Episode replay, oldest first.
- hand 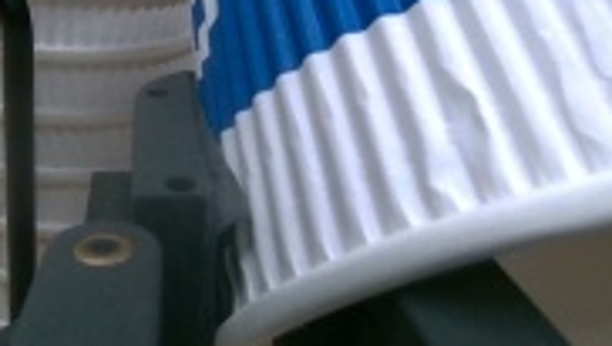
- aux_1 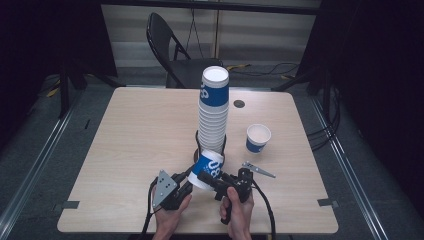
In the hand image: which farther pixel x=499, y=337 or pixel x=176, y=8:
Pixel x=176, y=8.
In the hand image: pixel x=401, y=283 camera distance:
2.7 inches.
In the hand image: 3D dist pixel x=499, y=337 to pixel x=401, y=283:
0.3 inches.
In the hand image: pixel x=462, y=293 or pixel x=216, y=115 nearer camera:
Pixel x=462, y=293.
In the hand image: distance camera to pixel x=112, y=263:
2.6 inches.
